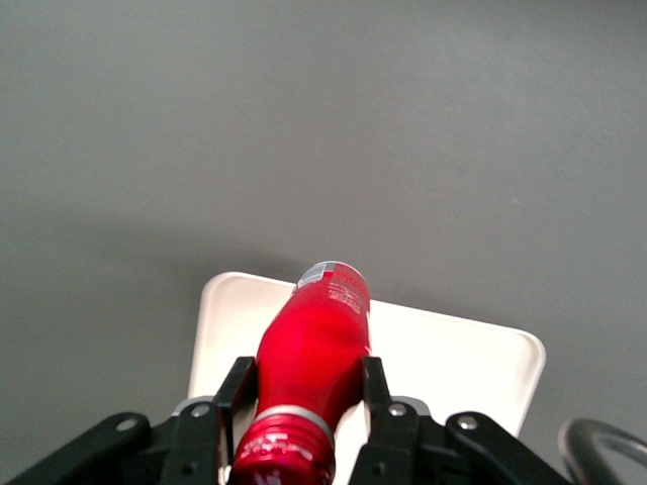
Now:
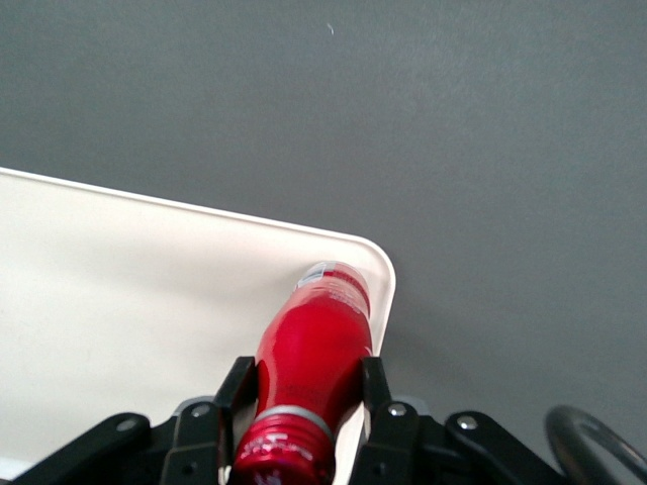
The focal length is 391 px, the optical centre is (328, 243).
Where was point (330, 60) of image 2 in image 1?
[505, 220]
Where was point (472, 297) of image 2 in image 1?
[580, 367]
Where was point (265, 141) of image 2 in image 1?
[457, 268]
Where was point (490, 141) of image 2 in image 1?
[601, 271]
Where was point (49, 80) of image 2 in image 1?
[317, 226]
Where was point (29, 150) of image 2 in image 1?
[296, 269]
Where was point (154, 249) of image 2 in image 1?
[374, 335]
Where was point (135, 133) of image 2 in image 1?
[371, 261]
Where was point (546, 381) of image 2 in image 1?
[624, 421]
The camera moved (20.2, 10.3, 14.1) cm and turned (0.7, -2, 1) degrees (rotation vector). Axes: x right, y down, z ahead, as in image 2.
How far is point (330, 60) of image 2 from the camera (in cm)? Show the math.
Match in image 1: (505, 220)
Lens distortion: small
With the camera's turn undone = (505, 220) rotated by (-0.7, 2, -1) degrees = (521, 221)
Disparity in x = 521 - 330 = 191 px
Pixels from centre = 521 - 328 = 193 px
Depth = (focal length * move right - pixels from centre * move ahead) / disparity = (391 * 20.2 - 193 * 14.1) / 191 = (7898.2 - 2721.3) / 191 = 5176.9 / 191 = 27.1 cm
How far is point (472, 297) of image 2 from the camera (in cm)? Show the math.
Match in image 1: (580, 367)
Lens distortion: small
With the camera's turn undone = (580, 367) rotated by (-0.7, 2, -1) degrees = (603, 371)
Disparity in x = 603 - 472 = 131 px
Pixels from centre = 603 - 328 = 275 px
Depth = (focal length * move right - pixels from centre * move ahead) / disparity = (391 * 20.2 - 275 * 14.1) / 131 = (7898.2 - 3877.5) / 131 = 4020.7 / 131 = 30.7 cm
